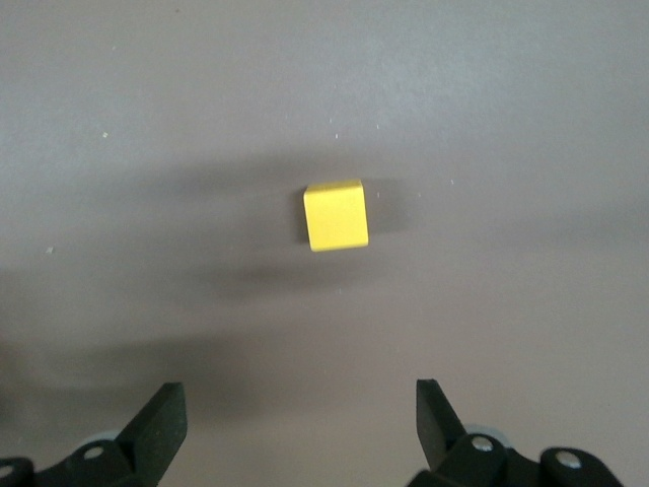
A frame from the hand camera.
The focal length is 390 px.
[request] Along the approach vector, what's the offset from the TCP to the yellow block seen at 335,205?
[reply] 17.6 centimeters along the approach axis.
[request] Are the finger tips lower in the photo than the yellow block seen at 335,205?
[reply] Yes.
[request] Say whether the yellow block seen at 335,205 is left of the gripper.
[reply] No
